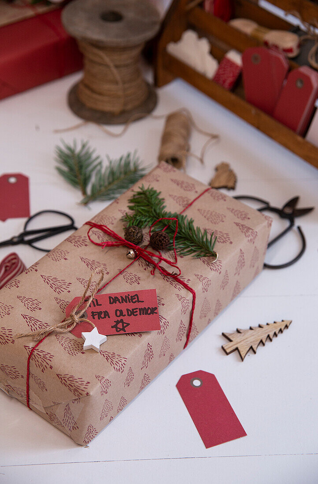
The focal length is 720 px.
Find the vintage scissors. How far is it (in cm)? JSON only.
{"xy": [283, 214], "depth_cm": 85.8}
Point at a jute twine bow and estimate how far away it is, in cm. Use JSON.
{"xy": [73, 314], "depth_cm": 64.0}
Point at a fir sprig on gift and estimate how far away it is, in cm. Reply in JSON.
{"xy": [186, 225], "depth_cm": 72.1}
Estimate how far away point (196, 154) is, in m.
0.953
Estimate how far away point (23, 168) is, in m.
0.922
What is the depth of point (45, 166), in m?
0.929
